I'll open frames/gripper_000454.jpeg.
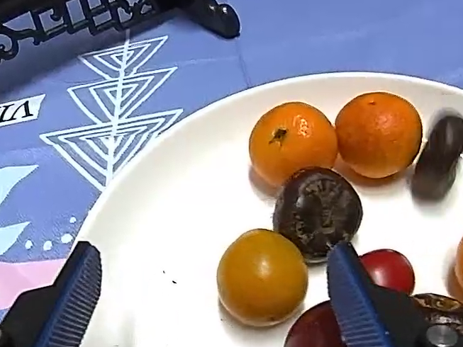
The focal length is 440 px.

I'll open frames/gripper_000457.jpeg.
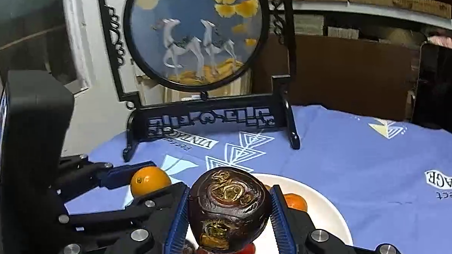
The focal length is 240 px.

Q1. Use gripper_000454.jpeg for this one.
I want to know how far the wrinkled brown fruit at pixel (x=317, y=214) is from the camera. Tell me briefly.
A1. 17.5 cm.

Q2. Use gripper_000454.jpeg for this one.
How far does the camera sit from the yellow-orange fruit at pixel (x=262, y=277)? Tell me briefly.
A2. The yellow-orange fruit at pixel (x=262, y=277) sits about 15.2 cm away.

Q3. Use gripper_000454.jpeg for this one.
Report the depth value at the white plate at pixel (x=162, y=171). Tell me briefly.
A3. Around 21.8 cm.

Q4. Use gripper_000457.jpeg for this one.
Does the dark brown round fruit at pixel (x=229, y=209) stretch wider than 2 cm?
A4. yes

